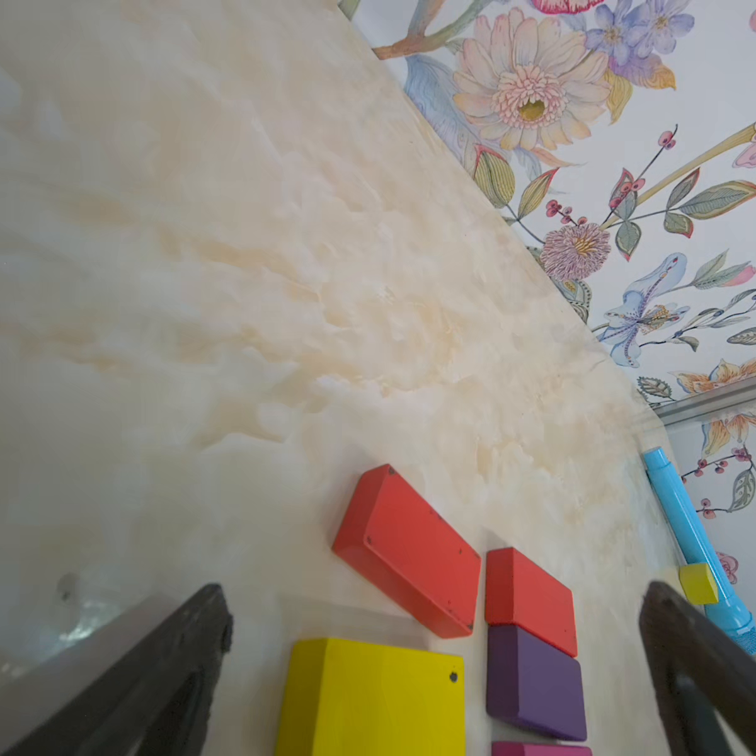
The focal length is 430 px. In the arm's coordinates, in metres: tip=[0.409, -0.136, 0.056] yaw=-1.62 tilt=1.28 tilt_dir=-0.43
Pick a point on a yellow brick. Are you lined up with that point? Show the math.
Yellow brick: pixel (371, 697)
Where the gripper would land, going straight down: (302, 626)
Error right in the picture ≈ 0.016 m
Error up in the picture ≈ -0.015 m
Picture right, in the arm's axes = (cos(yaw), sin(yaw)) = (cos(-1.62), sin(-1.62)) = (-0.049, -0.999)
Picture up, in the arm's axes = (-sin(yaw), cos(yaw)) = (0.999, -0.049)
Move = error right × picture right + error up × picture up = 0.016 × (-0.049, -0.999) + (-0.015) × (0.999, -0.049) = (-0.016, -0.015) m
Target = tip + move = (0.409, -0.136) + (-0.016, -0.015) = (0.393, -0.151) m
Length of the move = √((-0.016)² + (-0.015)²) = 0.022 m
Lined up (within 0.02 m)? 0.022 ≥ 0.02, so no
